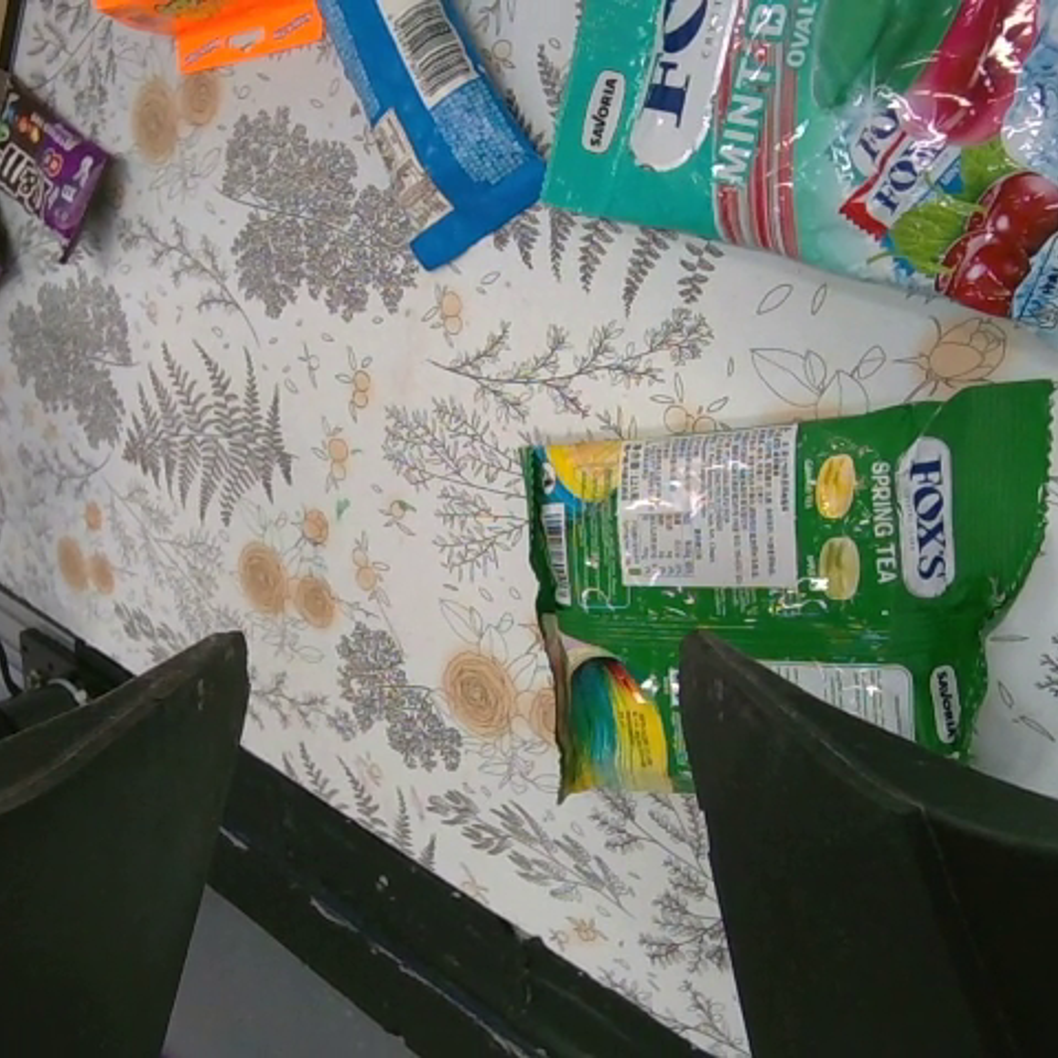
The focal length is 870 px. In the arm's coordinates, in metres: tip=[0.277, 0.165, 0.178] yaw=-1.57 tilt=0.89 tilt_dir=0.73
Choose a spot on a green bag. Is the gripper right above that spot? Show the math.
Green bag: pixel (856, 549)
Going straight down, the gripper lands at: (771, 510)
Offset right in the picture ≈ 0.025 m
Offset up in the picture ≈ -0.008 m
Picture right, in the arm's axes = (cos(yaw), sin(yaw)) = (cos(-1.57), sin(-1.57)) = (0.001, -1.000)
Picture up, in the arm's axes = (-sin(yaw), cos(yaw)) = (1.000, 0.001)
Move = offset right * picture right + offset up * picture up = 0.025 * (0.001, -1.000) + (-0.008) * (1.000, 0.001) = (-0.008, -0.025) m
Target = tip + move = (0.277, 0.165) + (-0.008, -0.025) = (0.269, 0.140) m
Length of the move = sqrt((-0.008)^2 + (-0.025)^2) = 0.026 m
Lined up (within 0.02 m)? 0.026 >= 0.02, so no
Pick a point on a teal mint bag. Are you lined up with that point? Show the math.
Teal mint bag: pixel (968, 153)
Going straight down, the gripper lands at: (771, 510)
Offset right in the picture ≈ 0.041 m
Offset up in the picture ≈ 0.093 m
Picture right, in the arm's axes = (cos(yaw), sin(yaw)) = (cos(-1.57), sin(-1.57)) = (0.001, -1.000)
Picture up, in the arm's axes = (-sin(yaw), cos(yaw)) = (1.000, 0.001)
Move = offset right * picture right + offset up * picture up = 0.041 * (0.001, -1.000) + 0.093 * (1.000, 0.001) = (0.093, -0.041) m
Target = tip + move = (0.277, 0.165) + (0.093, -0.041) = (0.370, 0.124) m
Length of the move = sqrt(0.093^2 + (-0.041)^2) = 0.102 m
Lined up (within 0.02 m)? 0.102 >= 0.02, so no
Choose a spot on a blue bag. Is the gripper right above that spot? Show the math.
Blue bag: pixel (463, 170)
Going straight down, the gripper lands at: (771, 510)
Offset right in the picture ≈ -0.121 m
Offset up in the picture ≈ 0.105 m
Picture right, in the arm's axes = (cos(yaw), sin(yaw)) = (cos(-1.57), sin(-1.57)) = (0.001, -1.000)
Picture up, in the arm's axes = (-sin(yaw), cos(yaw)) = (1.000, 0.001)
Move = offset right * picture right + offset up * picture up = -0.121 * (0.001, -1.000) + 0.105 * (1.000, 0.001) = (0.105, 0.121) m
Target = tip + move = (0.277, 0.165) + (0.105, 0.121) = (0.382, 0.286) m
Length of the move = sqrt(0.105^2 + 0.121^2) = 0.160 m
Lined up (within 0.02 m)? 0.160 >= 0.02, so no
